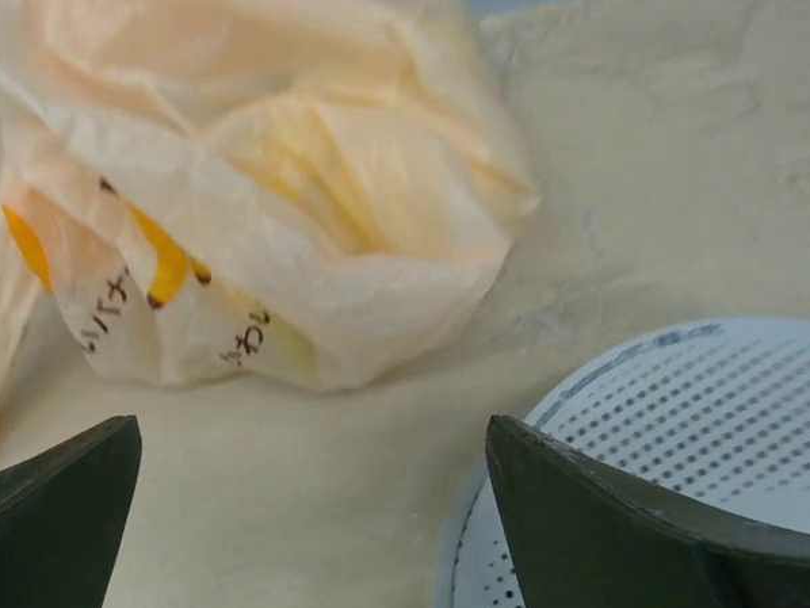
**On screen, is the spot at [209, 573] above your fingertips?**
no

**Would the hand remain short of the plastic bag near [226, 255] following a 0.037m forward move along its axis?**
yes

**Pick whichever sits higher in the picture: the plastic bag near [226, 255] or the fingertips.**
the plastic bag near [226, 255]

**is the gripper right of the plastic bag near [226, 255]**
yes

